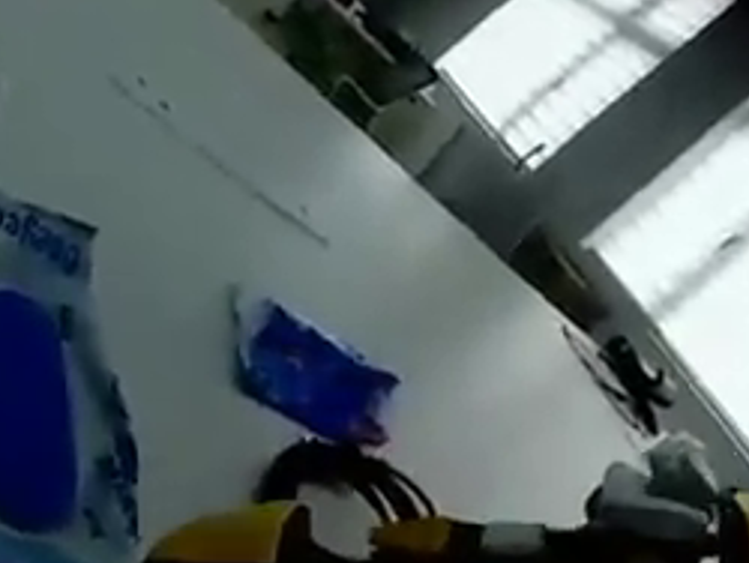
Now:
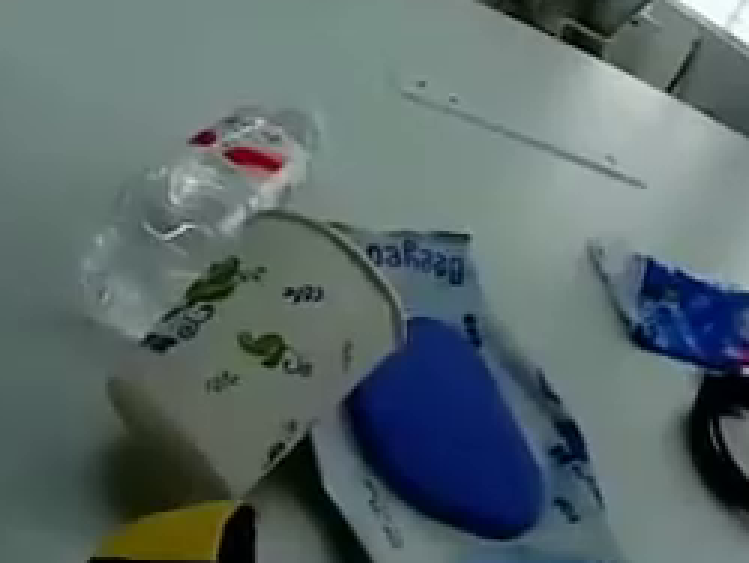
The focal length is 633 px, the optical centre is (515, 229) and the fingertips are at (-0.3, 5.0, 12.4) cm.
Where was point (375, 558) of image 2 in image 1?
out of view
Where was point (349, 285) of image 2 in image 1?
out of view
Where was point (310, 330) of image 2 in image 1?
out of view
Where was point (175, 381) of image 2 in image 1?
out of view
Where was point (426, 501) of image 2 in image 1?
out of view
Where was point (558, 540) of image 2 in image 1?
[75, 550]
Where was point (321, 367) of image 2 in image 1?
out of view
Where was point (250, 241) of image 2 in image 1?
out of view
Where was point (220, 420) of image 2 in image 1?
out of view
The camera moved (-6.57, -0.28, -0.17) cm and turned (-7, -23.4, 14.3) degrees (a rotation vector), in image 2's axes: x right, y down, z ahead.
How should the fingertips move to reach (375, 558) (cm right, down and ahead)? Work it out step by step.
Same point in image 1: out of view, so can't triangulate
Estimated depth ~ 17.4 cm
Right of the camera ~ -4.3 cm
Down from the camera ~ 10.2 cm
Offset = (right, down, depth) - fingertips = (-4.3, 10.2, 17.4) - (-0.3, 5.0, 12.4) = (-4.0, 5.2, 5.0) cm
Would the fingertips close on that exact spot? no
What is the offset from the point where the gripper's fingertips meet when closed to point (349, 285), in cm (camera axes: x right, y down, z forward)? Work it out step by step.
Same point in image 1: out of view, so can't triangulate
Estimated depth ~ 19.1 cm
Right of the camera ~ -5.2 cm
Down from the camera ~ 1.8 cm
Offset = (right, down, depth) - fingertips = (-5.2, 1.8, 19.1) - (-0.3, 5.0, 12.4) = (-4.9, -3.2, 6.7) cm
Would the fingertips close on that exact spot? no
